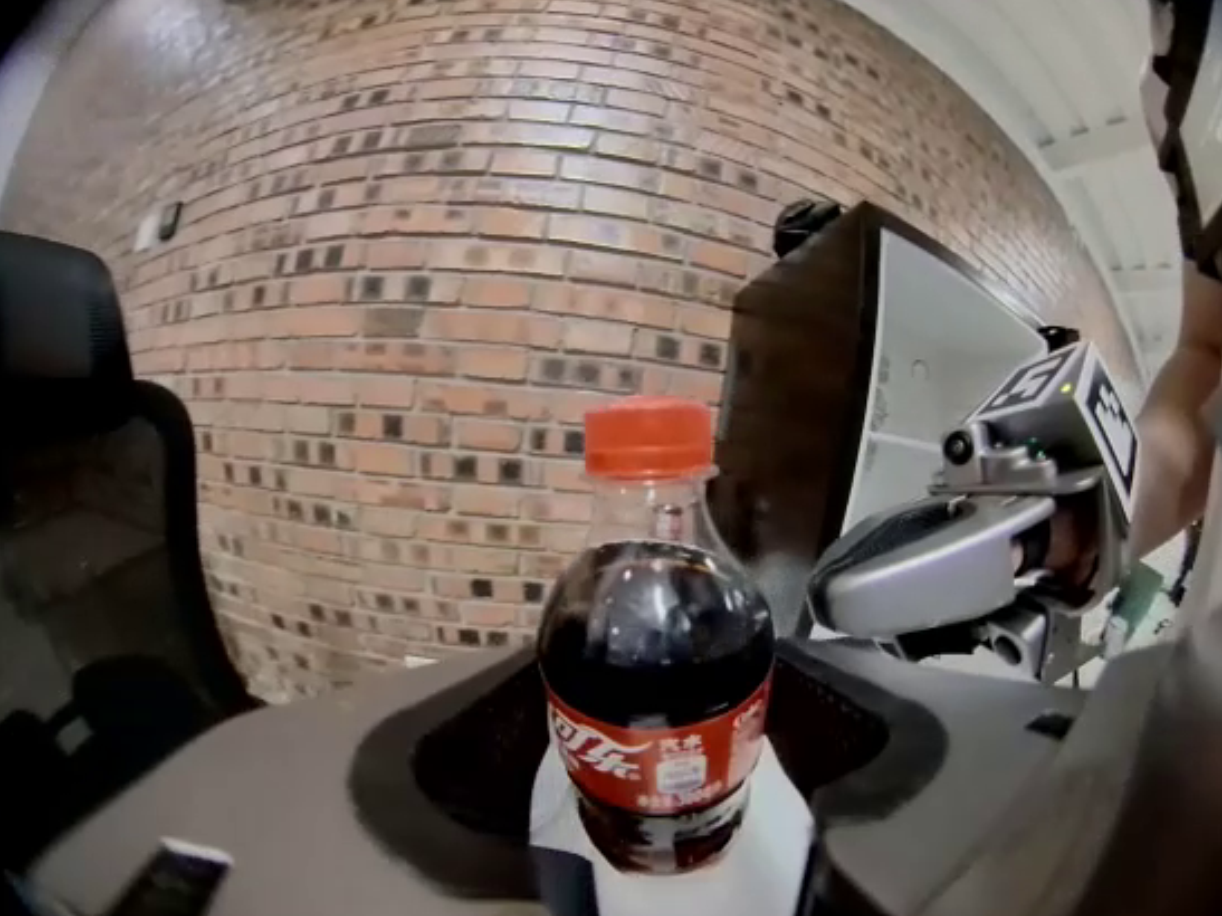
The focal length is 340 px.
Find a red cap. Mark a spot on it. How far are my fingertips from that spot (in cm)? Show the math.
Where the fingertips would meet: at (668, 630), depth ≈ 11.0 cm
Red cap: at (637, 434), depth ≈ 8.3 cm
Forward = object depth - fingertip depth = 8.3 - 11.0 = -2.7 cm
Right of the fingertips ≈ -1.0 cm
Down from the fingertips ≈ -6.4 cm
Straight-line distance = √(forward² + right² + down²) = √((-2.7)² + (-1.0)² + (-6.4)²) = 7.0 cm
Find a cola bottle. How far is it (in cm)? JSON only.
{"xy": [657, 637], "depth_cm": 7.8}
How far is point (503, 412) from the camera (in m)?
0.528
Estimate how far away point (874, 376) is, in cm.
25.9
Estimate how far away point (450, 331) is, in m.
0.480
